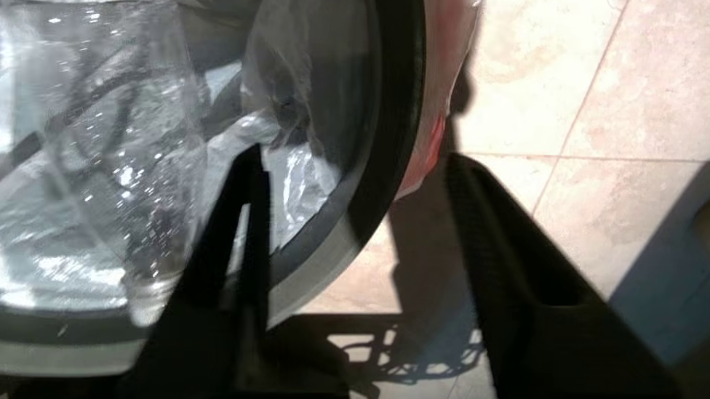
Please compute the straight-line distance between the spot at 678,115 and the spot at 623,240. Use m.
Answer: roughly 0.185 metres
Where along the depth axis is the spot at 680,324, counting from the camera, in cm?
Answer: roughly 77.3 centimetres
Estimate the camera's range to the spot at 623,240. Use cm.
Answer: roughly 62.9 centimetres
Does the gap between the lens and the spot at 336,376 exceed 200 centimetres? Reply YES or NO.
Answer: NO
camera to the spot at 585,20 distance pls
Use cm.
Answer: roughly 42.9 centimetres
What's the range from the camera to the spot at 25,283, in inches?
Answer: roughly 7.1 inches
